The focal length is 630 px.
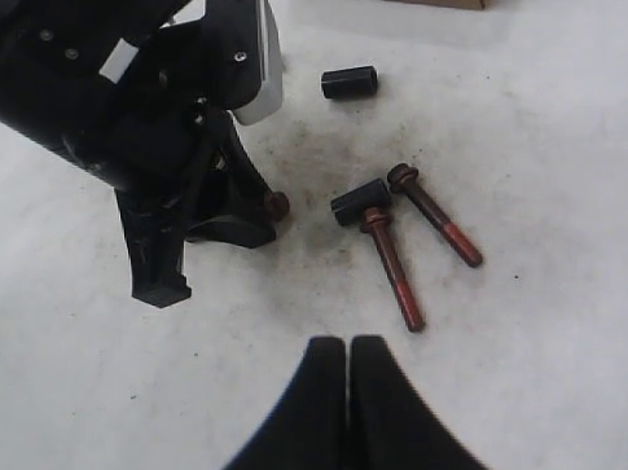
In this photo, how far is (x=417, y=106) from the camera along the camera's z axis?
0.392 m

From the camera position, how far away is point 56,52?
0.243 metres

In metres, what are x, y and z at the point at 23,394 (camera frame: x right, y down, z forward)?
(-0.190, 0.104, 0.438)

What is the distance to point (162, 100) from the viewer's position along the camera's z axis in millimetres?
285

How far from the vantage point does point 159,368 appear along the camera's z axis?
0.404 metres

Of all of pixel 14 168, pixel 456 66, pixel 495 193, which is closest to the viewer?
pixel 495 193

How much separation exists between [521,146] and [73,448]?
32.6cm

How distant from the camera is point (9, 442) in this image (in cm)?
43.0

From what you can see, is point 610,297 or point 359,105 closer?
point 610,297

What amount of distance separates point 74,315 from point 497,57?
0.325 metres

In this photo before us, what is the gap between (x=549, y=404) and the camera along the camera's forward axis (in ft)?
1.017

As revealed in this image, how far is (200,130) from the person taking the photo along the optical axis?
0.301 metres

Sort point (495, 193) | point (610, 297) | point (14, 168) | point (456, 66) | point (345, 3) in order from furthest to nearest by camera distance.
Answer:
1. point (14, 168)
2. point (345, 3)
3. point (456, 66)
4. point (495, 193)
5. point (610, 297)

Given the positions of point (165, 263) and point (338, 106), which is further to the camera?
point (338, 106)

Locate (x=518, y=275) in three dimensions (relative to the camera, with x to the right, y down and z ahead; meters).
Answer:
(0.109, 0.021, 0.335)

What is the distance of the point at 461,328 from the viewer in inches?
13.33

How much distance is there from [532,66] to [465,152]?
66mm

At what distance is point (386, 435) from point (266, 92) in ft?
0.694

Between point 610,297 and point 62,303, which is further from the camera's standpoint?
point 62,303

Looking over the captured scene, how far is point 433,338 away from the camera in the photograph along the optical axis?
0.343m

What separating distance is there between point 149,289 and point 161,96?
86 mm

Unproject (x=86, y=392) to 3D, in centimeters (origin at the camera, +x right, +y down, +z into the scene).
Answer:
(-14.4, 10.0, 41.9)

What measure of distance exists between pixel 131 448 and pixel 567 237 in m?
0.280
